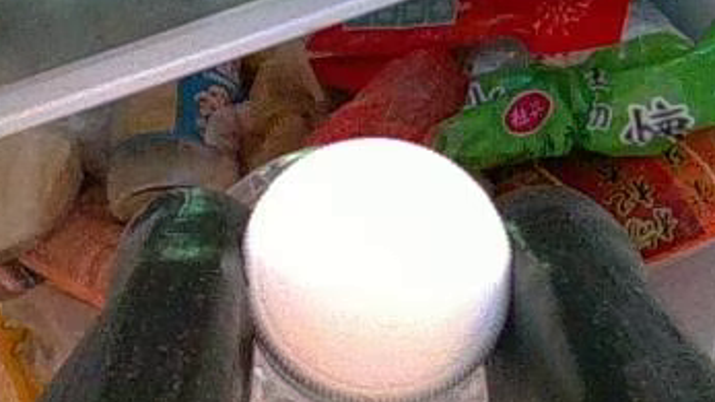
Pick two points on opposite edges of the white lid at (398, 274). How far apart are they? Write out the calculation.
True size: about 2.6 cm
Opposite edges: (248, 274), (507, 274)
Size in pixels = 507 - 248 = 259 px
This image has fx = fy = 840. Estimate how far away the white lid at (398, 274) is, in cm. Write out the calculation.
Depth = focal length * true size / size in pixels = 840 * 2.6 / 259 = 8.4 cm
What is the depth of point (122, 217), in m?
0.485
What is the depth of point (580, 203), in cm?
9.2
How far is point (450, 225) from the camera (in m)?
0.085
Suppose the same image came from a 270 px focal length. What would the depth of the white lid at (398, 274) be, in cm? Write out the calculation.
Depth = focal length * true size / size in pixels = 270 * 2.6 / 259 = 2.7 cm
